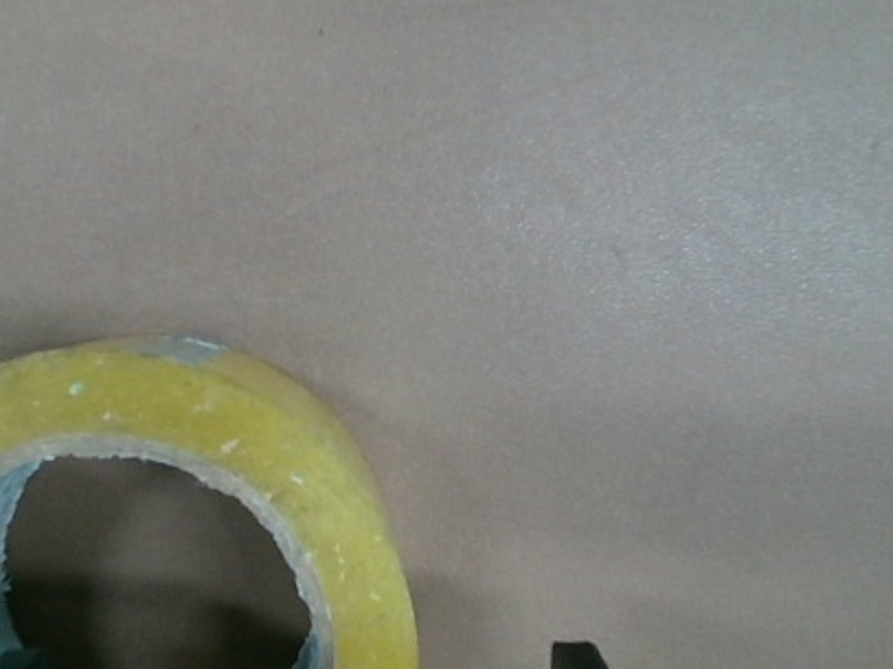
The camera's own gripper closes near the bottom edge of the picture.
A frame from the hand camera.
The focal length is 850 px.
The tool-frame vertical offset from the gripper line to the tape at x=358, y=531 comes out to 3.1 centimetres up.
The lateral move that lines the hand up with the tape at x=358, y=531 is 1.1 centimetres to the right.
